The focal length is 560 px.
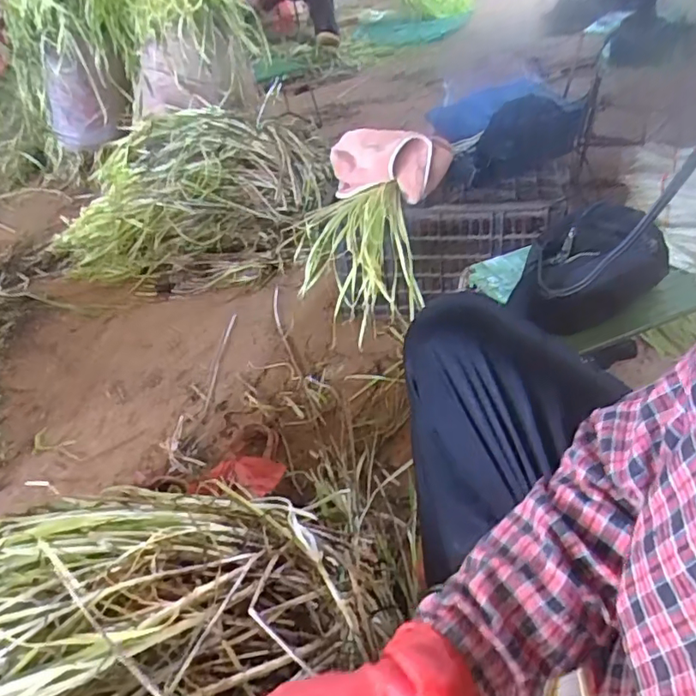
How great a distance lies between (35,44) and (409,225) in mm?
1546

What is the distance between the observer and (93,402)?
3.882ft

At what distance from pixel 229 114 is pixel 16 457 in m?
1.068

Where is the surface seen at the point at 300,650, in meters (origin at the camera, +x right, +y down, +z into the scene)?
(-0.049, 0.311, 0.579)

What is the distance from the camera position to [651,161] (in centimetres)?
134.1

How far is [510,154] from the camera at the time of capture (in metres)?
1.235

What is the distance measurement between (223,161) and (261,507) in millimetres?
1191

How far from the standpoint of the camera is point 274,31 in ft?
7.605

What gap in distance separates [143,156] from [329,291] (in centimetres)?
83.6

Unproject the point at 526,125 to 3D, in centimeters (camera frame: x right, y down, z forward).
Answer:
(39.6, -49.2, 124.5)

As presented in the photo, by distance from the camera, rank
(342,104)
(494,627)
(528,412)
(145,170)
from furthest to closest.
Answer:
1. (342,104)
2. (145,170)
3. (528,412)
4. (494,627)

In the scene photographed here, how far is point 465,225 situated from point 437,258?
3.39 inches

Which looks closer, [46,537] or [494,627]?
[494,627]

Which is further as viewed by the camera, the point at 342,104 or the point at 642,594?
the point at 342,104

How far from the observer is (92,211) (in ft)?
5.623

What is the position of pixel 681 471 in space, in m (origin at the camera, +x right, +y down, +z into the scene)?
(0.154, 0.057, 0.260)

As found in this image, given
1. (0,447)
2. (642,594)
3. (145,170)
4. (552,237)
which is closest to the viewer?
(642,594)

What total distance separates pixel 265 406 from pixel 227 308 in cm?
35.3

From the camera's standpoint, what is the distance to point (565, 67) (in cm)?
226.3

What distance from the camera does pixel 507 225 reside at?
104.8 centimetres

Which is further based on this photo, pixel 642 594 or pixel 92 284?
pixel 92 284

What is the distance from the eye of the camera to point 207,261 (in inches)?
59.29

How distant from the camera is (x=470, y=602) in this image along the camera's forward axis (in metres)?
0.353
